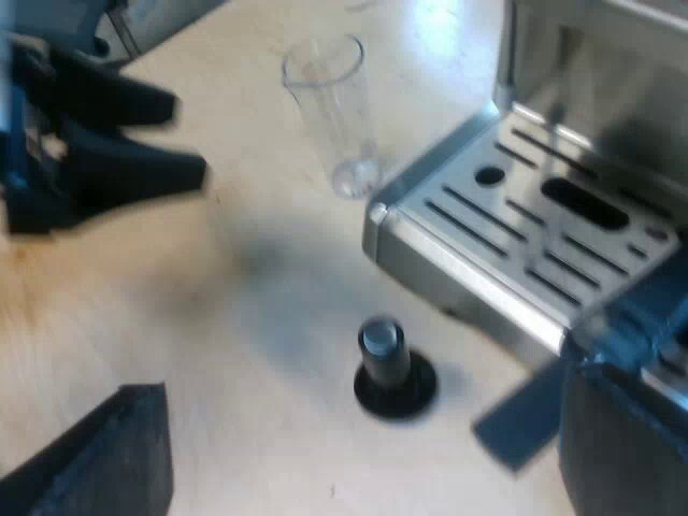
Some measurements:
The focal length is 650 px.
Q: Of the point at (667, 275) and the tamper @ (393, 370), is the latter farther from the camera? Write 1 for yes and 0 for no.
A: 1
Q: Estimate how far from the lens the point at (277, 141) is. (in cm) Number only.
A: 54.7
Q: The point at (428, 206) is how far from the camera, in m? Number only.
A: 0.403
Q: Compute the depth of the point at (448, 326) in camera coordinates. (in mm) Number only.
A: 417
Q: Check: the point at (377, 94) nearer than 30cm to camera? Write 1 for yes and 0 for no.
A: 0
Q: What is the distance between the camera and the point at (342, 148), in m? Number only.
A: 0.456
